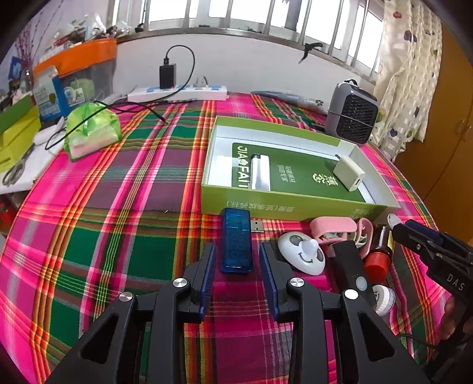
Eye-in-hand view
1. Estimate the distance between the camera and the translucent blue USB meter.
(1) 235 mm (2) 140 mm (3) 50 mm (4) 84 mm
2
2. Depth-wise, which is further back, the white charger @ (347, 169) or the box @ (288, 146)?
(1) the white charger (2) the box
2
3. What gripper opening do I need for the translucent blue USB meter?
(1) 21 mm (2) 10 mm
1
